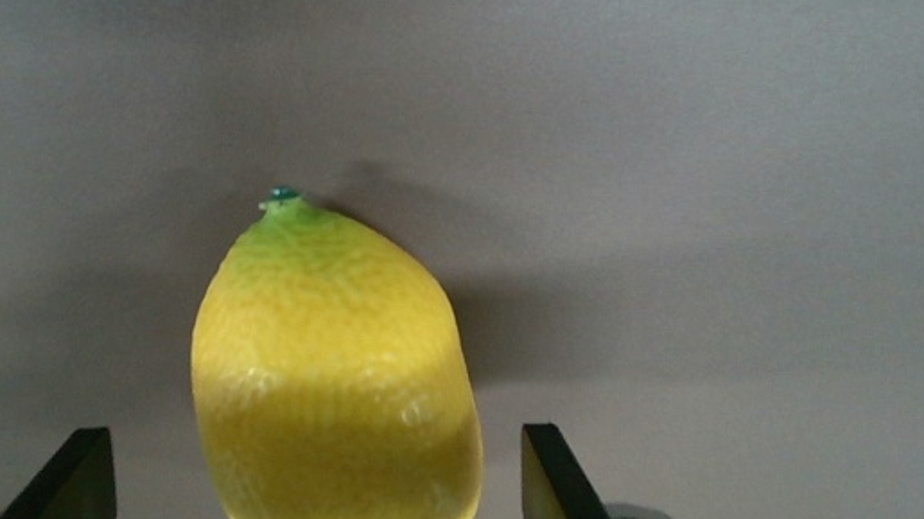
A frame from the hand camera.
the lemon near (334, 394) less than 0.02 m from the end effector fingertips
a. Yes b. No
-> b
